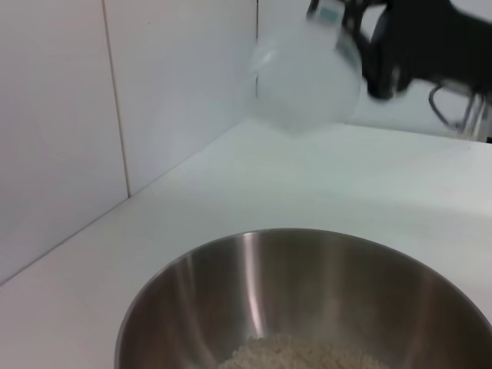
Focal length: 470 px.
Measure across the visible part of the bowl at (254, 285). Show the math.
Physical span ≈ 21.9 cm
Edge pixels: (135, 298), (468, 298)
Span in the image = 468 - 135 = 333 px
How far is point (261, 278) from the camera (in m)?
0.386
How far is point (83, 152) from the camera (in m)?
0.512
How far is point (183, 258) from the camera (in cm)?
34.0
